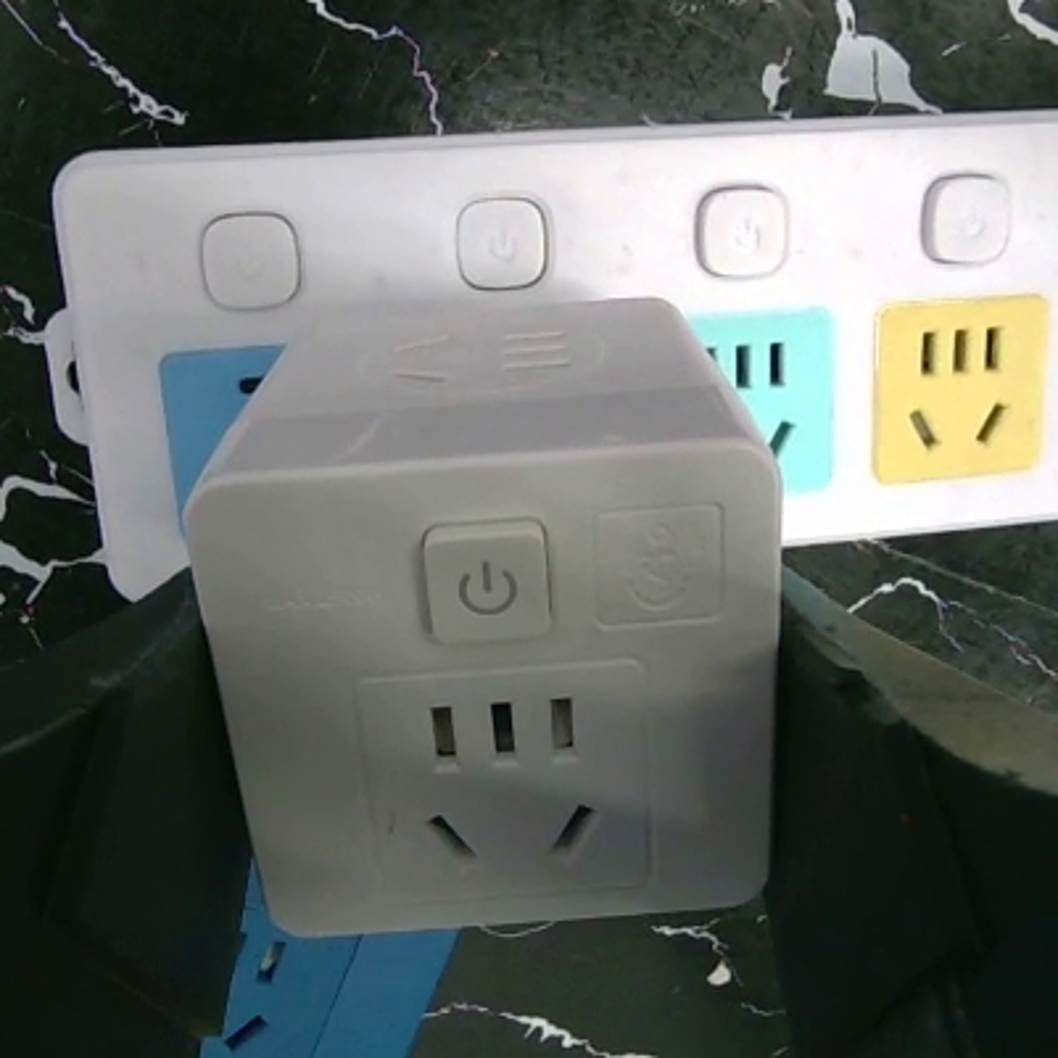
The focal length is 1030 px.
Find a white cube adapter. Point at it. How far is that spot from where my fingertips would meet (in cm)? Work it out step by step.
Where the fingertips would meet: pixel (510, 568), depth ≈ 14.9 cm
White cube adapter: pixel (494, 610), depth ≈ 10.2 cm
Forward = object depth - fingertip depth = 10.2 - 14.9 = -4.7 cm
Right of the fingertips ≈ -0.1 cm
Down from the fingertips ≈ -0.2 cm
Distance = √(forward² + right² + down²) = √((-4.7)² + (-0.1)² + (-0.2)²) = 4.7 cm
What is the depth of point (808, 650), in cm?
10.6
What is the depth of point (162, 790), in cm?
9.1
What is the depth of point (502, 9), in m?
0.194
